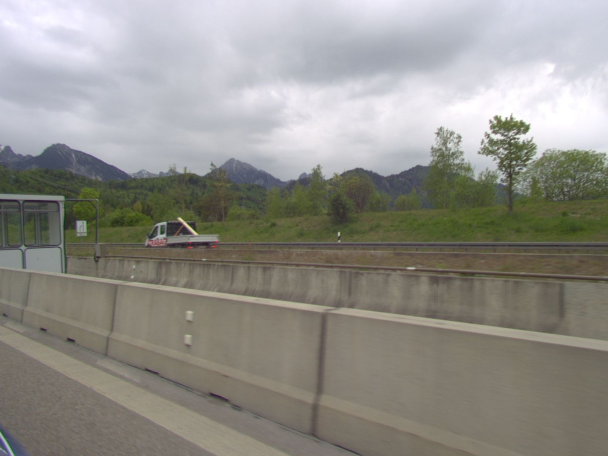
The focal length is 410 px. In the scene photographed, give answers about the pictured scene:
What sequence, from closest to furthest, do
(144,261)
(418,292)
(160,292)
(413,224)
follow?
(418,292)
(160,292)
(144,261)
(413,224)

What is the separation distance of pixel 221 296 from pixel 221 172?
47371 millimetres

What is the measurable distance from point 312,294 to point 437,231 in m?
21.8

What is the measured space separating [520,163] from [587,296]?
79.9 feet

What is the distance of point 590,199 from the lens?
101 feet

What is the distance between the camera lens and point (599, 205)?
25166mm

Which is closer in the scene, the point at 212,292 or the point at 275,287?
the point at 275,287

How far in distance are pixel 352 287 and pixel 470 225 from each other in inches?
883

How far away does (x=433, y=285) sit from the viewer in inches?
255

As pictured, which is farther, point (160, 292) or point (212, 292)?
point (160, 292)

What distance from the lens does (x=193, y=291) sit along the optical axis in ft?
35.0

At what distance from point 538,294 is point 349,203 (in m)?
29.8

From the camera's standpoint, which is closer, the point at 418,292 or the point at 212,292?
the point at 418,292

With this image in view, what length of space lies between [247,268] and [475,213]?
2415cm

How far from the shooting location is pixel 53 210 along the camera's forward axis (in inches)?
570

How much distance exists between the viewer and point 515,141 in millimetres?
26790

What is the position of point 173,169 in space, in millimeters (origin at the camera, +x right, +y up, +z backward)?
(-15468, 6793, -50222)

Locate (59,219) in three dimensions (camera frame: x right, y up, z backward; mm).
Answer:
(-8079, 254, -14115)

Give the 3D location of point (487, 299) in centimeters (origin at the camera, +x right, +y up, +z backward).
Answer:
(270, -103, -587)

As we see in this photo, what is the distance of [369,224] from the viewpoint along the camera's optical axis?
33.8m

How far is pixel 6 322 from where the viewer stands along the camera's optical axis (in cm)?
780

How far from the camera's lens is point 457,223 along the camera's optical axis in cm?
2796

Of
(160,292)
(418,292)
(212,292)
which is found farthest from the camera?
(160,292)
